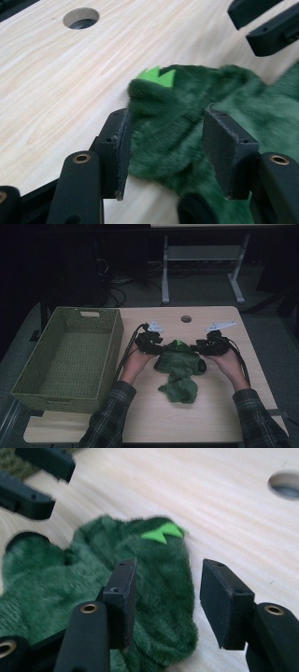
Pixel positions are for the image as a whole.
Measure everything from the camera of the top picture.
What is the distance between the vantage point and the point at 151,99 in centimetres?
16.8

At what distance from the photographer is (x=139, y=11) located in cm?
28.5

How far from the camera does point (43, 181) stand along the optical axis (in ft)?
0.54

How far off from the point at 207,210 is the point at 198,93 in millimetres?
88

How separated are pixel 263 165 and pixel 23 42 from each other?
0.29 m

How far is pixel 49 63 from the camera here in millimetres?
234

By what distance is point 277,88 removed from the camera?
15.3 centimetres

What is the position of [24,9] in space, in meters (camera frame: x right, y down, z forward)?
(-0.180, -0.148, 0.290)

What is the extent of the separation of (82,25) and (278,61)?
0.26 m

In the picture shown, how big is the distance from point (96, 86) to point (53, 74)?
5.4cm

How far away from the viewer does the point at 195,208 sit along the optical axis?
0.370 feet

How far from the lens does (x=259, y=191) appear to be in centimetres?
6.9

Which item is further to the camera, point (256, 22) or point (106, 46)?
point (256, 22)

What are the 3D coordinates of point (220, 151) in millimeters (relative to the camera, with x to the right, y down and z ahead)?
(30, 16, 84)

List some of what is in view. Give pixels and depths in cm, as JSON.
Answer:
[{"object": "green plush toy", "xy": [240, 107], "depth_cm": 15.2}]

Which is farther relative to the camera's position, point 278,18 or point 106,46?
point 106,46

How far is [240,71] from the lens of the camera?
7.84 inches
